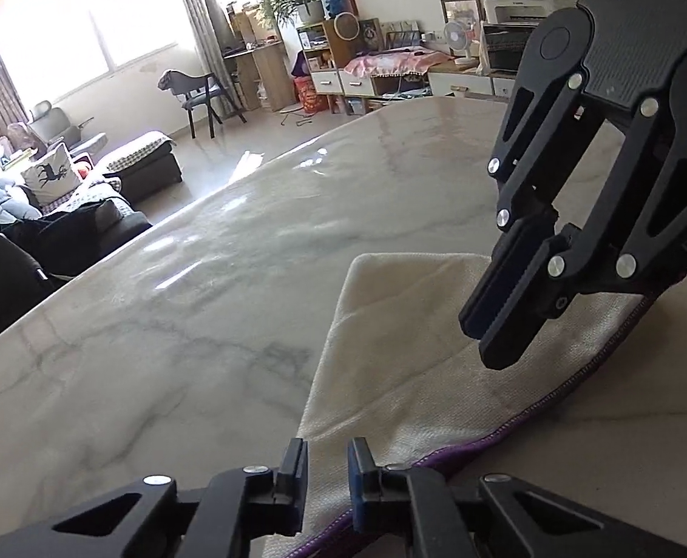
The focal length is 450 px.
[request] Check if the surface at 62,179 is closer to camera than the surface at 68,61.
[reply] Yep
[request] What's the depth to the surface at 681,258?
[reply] Approx. 0.4 ft
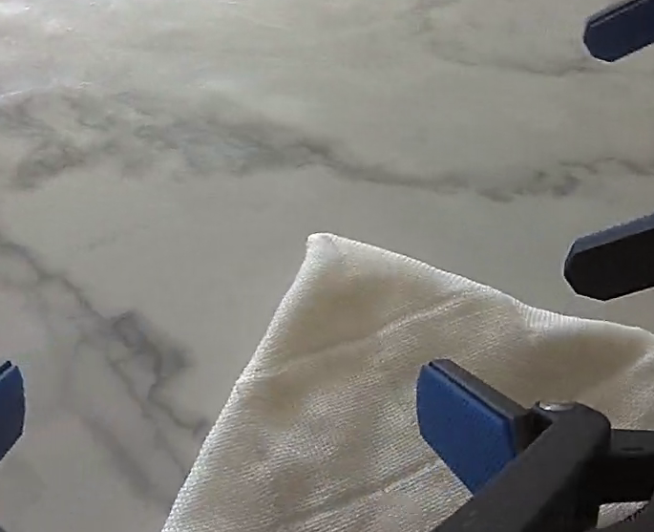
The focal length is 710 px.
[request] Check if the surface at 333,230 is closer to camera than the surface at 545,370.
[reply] Nope
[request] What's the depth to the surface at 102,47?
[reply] Approx. 1.1 ft
